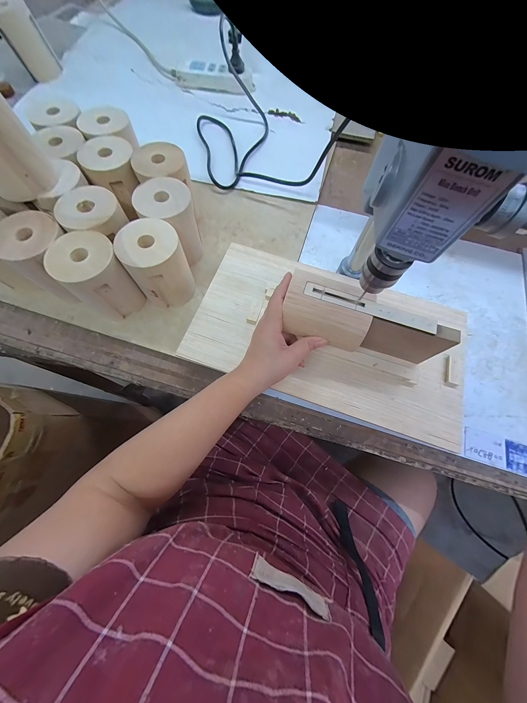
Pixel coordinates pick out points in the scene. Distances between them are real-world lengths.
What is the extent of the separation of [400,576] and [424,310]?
410 millimetres

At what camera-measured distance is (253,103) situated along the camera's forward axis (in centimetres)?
51.5

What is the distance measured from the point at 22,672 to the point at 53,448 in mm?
394

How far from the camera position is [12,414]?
344 mm

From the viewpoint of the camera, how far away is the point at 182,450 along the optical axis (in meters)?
0.257

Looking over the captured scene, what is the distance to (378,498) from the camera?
15.96 inches

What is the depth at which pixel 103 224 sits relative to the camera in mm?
312

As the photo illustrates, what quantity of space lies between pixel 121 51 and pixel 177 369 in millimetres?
803

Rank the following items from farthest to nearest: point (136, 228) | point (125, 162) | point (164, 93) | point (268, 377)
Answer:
1. point (164, 93)
2. point (125, 162)
3. point (136, 228)
4. point (268, 377)

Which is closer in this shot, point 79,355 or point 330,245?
point 79,355

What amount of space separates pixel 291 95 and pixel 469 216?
656 millimetres

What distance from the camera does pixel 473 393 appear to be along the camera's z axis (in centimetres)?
35.6

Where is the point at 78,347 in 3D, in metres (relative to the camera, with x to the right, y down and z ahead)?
(-0.293, -0.007, 0.377)

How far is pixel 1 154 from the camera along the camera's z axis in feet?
0.898

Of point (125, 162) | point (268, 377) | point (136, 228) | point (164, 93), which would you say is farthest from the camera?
point (164, 93)

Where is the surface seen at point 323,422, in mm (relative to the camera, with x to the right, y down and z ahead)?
(90, 106, 356)

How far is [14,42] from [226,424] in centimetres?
88.6

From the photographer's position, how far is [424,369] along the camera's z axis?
338 millimetres

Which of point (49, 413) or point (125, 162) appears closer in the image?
point (125, 162)

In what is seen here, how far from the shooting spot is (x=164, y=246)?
0.989 feet

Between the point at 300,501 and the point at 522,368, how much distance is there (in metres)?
0.399

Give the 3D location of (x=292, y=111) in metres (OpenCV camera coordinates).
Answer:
(0.064, -0.539, 0.535)

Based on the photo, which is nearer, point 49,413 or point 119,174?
point 119,174
